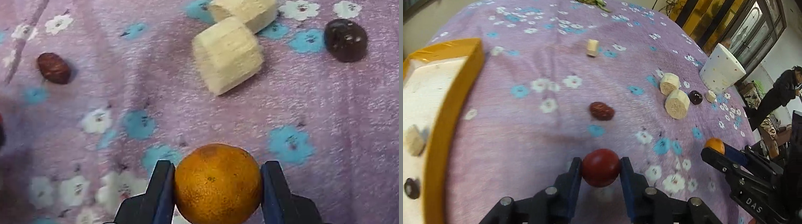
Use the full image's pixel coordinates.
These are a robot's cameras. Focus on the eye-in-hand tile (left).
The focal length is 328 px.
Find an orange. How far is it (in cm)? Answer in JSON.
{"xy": [217, 187], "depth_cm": 10.1}
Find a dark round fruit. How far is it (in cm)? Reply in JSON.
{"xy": [345, 41], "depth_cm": 17.7}
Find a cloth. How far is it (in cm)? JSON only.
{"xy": [376, 113], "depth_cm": 16.3}
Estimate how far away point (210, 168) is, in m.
0.105
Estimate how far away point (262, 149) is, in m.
0.162
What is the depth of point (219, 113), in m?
0.179
